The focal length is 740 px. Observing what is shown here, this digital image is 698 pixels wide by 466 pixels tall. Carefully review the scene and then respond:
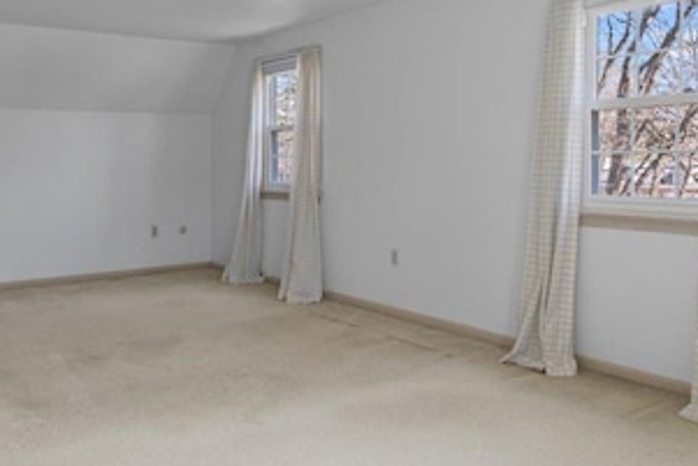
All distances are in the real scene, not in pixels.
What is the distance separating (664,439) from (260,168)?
3.99 meters

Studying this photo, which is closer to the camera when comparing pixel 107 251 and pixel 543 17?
pixel 543 17

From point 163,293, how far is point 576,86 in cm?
350

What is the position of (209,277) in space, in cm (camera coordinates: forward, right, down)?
(665, -128, 39)

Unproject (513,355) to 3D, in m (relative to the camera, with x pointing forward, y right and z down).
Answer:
(4.21, 0.85, 0.64)

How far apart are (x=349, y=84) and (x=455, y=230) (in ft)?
4.60

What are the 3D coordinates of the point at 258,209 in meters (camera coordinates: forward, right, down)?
(6.37, -0.80, -0.21)

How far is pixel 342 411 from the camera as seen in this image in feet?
11.0

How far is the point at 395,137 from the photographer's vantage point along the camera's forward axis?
508cm

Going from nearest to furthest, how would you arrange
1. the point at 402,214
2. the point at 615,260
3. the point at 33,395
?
the point at 33,395
the point at 615,260
the point at 402,214

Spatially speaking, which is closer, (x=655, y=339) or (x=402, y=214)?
(x=655, y=339)

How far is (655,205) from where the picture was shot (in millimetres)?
3849

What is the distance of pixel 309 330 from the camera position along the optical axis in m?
4.82

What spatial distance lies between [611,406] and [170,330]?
2552 millimetres

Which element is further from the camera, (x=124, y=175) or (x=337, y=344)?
(x=124, y=175)

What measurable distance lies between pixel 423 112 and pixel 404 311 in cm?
134

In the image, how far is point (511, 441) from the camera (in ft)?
10.1

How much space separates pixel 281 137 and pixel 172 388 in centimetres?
327

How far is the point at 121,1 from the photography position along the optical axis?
4.62 meters

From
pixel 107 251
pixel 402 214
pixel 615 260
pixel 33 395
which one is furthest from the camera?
pixel 107 251

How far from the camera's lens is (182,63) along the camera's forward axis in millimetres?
6367

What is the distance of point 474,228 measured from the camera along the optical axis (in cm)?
464

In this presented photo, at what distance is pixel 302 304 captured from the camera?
5.56 m
